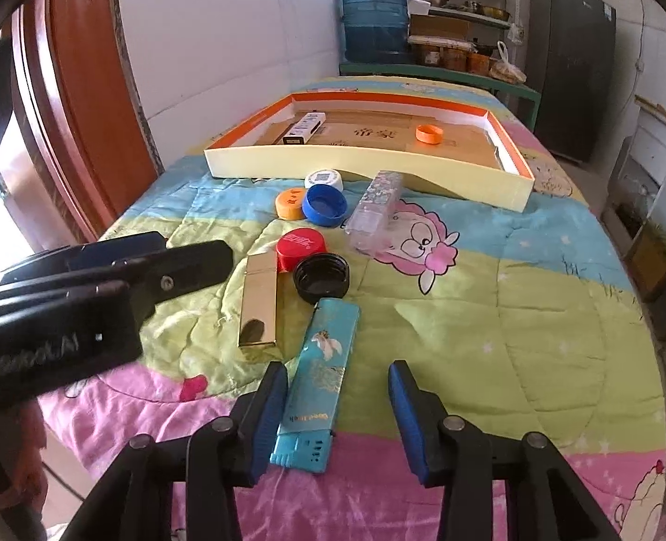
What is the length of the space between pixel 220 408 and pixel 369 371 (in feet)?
0.24

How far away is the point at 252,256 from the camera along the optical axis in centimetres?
15.9

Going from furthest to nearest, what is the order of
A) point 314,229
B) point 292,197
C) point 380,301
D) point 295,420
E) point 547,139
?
point 547,139 → point 292,197 → point 314,229 → point 380,301 → point 295,420

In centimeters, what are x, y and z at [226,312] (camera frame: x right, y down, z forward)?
(-6.0, 2.3, 15.4)

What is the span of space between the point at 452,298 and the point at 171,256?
5.41 inches

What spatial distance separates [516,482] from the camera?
0.05 m

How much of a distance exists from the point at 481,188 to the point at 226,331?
208 millimetres

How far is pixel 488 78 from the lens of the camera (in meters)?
0.81

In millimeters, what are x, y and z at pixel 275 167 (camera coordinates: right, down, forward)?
(-52, -93, 244)

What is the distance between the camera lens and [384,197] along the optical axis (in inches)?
7.33

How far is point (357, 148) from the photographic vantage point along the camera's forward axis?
0.690 feet

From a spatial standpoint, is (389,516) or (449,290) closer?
(389,516)

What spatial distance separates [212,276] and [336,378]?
66 mm

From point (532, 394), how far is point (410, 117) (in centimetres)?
38.0

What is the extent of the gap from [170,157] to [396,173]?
293 mm

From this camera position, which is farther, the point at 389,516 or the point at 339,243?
the point at 339,243

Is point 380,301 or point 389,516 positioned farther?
point 380,301

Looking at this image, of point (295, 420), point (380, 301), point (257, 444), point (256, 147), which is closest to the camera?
point (257, 444)

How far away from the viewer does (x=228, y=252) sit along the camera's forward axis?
0.12 m

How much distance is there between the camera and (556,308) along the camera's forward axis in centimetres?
13.7

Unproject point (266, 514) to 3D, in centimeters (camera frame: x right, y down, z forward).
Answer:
(-2.8, 9.5, 8.1)

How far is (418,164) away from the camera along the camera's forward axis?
8.08 inches

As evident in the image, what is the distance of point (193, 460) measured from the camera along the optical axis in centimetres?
5.7
